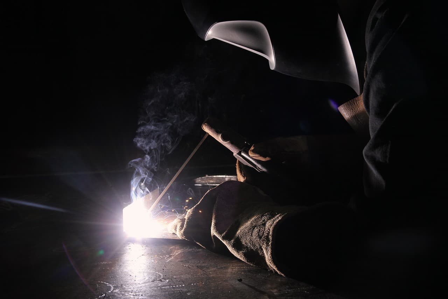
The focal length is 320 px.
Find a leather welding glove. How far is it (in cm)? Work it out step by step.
Pixel: (265, 229)
Endpoints: (175, 220), (345, 239)
Span in pixels = √((345 − 175)² + (239 − 220)²) = 171 px
Actual span ≈ 32.0 cm
Distance from the camera = focal length × actual span ÷ span in pixels = 320 × 32.0 ÷ 171 = 59.9 cm
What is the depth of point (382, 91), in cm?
44.2
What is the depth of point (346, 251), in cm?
50.3
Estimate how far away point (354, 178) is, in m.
0.799
